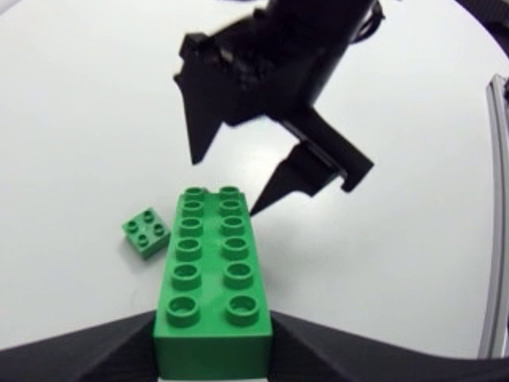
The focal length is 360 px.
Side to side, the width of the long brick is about 3.1 centimetres.
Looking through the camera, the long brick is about 12.2 centimetres away.
